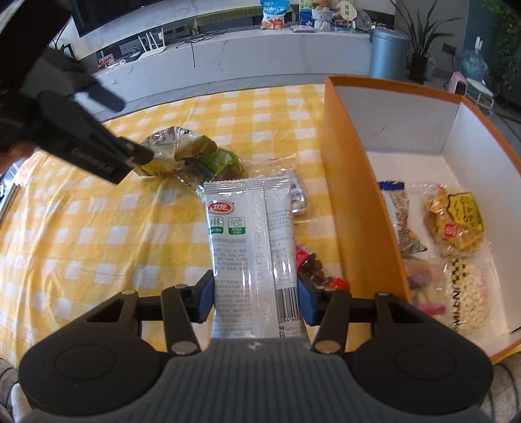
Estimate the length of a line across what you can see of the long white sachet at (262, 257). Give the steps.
Real size ≈ 4.5 cm
Edge pixels: (211, 261), (294, 256)
Size in pixels = sqrt((294 - 211)^2 + (261 - 256)^2) = 83 px
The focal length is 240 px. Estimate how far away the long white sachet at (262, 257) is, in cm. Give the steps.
Depth = focal length * real size / size in pixels = 240 * 4.5 / 83 = 13.0 cm
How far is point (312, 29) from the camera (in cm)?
118.4
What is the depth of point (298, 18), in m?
1.236
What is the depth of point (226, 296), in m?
0.124
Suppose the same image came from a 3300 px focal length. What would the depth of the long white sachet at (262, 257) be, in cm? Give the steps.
Depth = focal length * real size / size in pixels = 3300 * 4.5 / 83 = 178.9 cm
